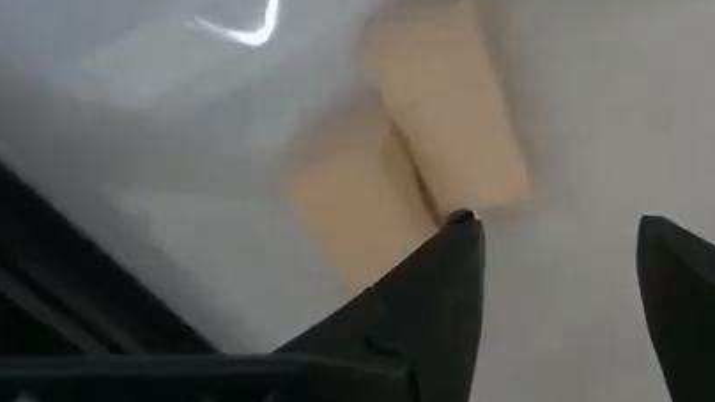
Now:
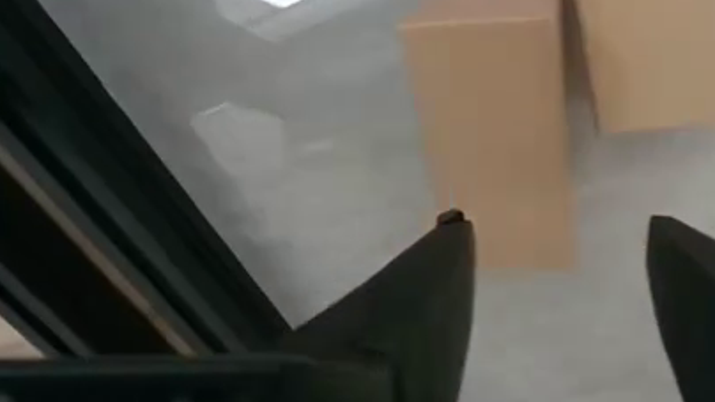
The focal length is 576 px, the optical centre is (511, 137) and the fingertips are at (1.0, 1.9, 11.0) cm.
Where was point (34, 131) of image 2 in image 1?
[15, 264]
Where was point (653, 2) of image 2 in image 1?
[454, 124]
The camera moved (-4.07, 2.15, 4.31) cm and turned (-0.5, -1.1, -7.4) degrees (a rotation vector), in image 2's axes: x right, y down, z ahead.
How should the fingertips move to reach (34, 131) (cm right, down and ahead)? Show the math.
Match in image 1: (15, 264)
Lens distortion: small
With the camera's turn undone = (15, 264) rotated by (0.5, 1.1, 7.4) degrees = (23, 194)
Parallax in y = 194 - 131 = 63 px
Pixels from centre = 194 - 137 = 57 px
Depth = (focal length * move down - pixels from centre * move ahead) / parallax = (576 * 2.15 - 57 * 4.31) / 63 = (1238.4 - 245.67) / 63 = 992.73 / 63 = 15.8 cm
Right of the camera ~ -13.3 cm
Down from the camera ~ -0.2 cm
From the fingertips = (right, down, depth) - fingertips = (-13.3, -0.2, 15.8) - (1.0, 1.9, 11.0) = (-14.3, -2.1, 4.8) cm
Is that point where the fingertips would close? no
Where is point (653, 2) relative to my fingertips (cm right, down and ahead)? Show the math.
Match in image 1: (454, 124)
Lens distortion: small
With the camera's turn undone = (454, 124) rotated by (0.5, 1.1, 7.4) degrees = (468, 112)
Parallax in x = 468 - 653 = -185 px
Pixels from centre = 468 - 511 = -43 px
Depth = (focal length * move right - pixels from centre * move ahead) / parallax = (576 * (-4.07) - (-43) * 4.31) / (-185) = (-2344.32 - (-185.33)) / (-185) = -2158.99 / (-185) = 11.7 cm
Right of the camera = (x - centre x) * depth / focal length = (653 - 511) * 11.7 / 576 = 2.9 cm
Down from the camera = (y - centre y) * depth / focal length = (2 - 137) * 11.7 / 576 = -2.7 cm
From the fingertips = (right, down, depth) - fingertips = (2.9, -2.7, 11.7) - (1.0, 1.9, 11.0) = (1.9, -4.6, 0.7) cm
Is that point where the fingertips would close? no
